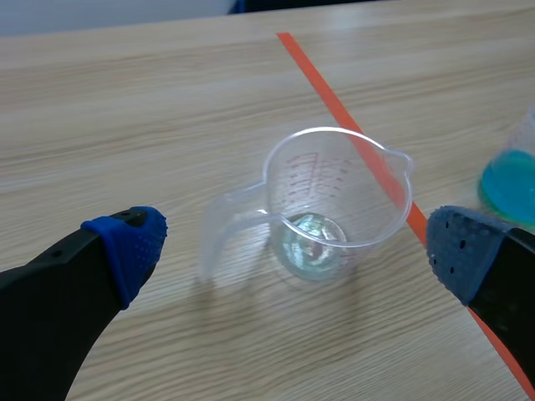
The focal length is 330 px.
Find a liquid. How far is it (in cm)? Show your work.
Position in the image: (507, 180)
Edges: (507, 151), (507, 216)
Size in the image = 216 - 151 = 65 px
Actual size ≈ 6.0 cm
Depth = focal length · actual size / size in the image = 330 · 6.0 / 65 = 30.5 cm
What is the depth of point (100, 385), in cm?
21.0
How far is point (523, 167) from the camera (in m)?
0.274
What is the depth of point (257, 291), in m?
0.253
